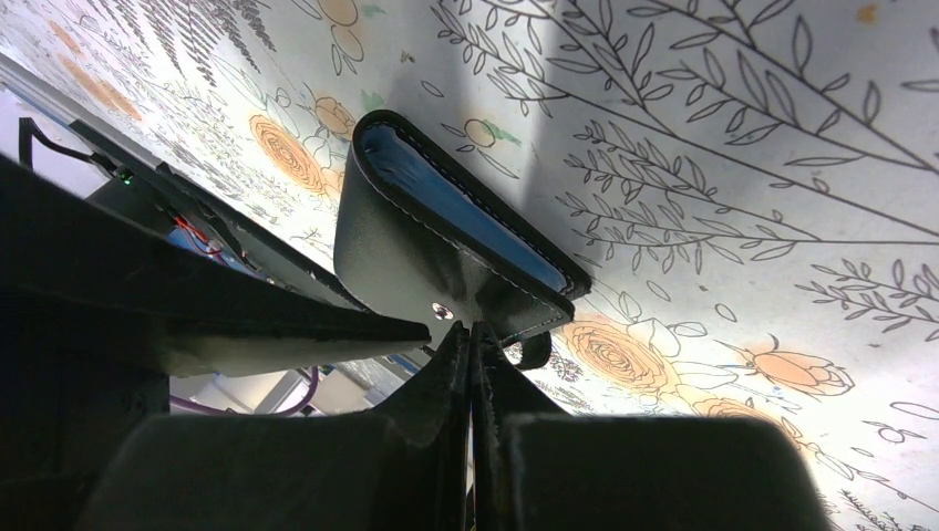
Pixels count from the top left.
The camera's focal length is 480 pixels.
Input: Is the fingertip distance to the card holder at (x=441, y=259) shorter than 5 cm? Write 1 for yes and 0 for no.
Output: 1
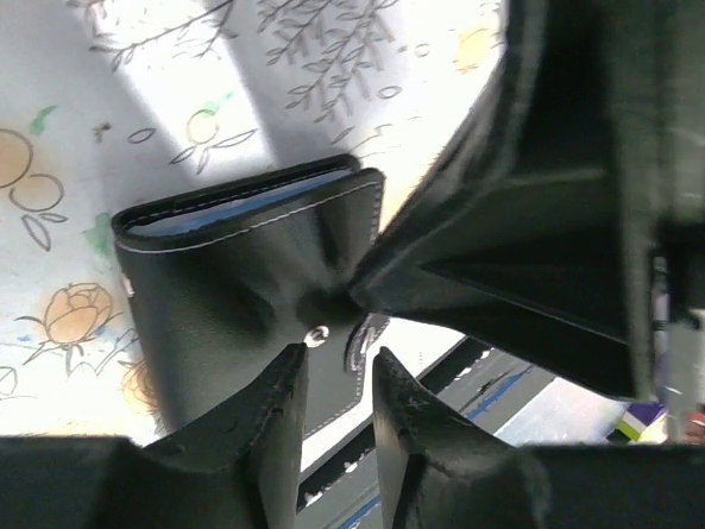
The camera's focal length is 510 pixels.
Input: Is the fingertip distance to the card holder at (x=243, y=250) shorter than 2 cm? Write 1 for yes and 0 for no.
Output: 0
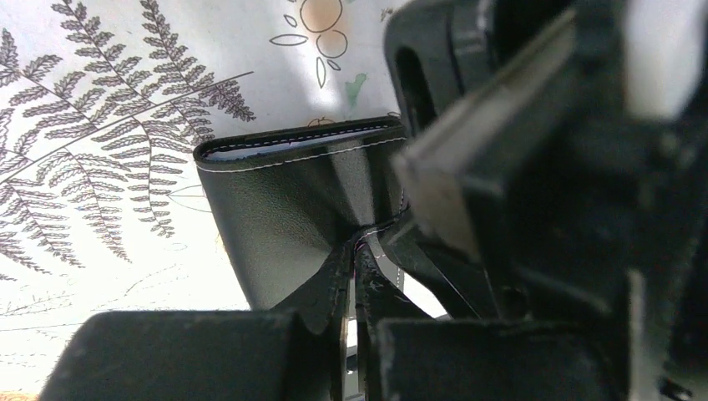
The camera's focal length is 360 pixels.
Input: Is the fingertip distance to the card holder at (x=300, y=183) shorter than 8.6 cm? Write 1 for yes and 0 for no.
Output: 1
